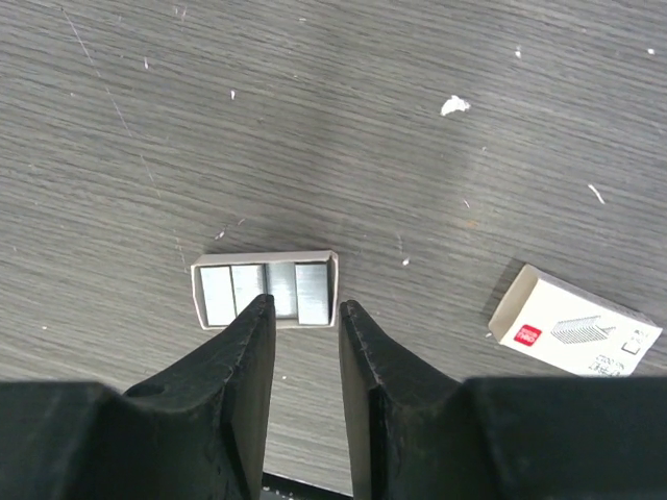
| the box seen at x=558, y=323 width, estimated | 0.03 m |
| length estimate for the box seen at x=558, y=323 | 0.06 m |
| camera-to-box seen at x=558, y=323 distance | 0.17 m |
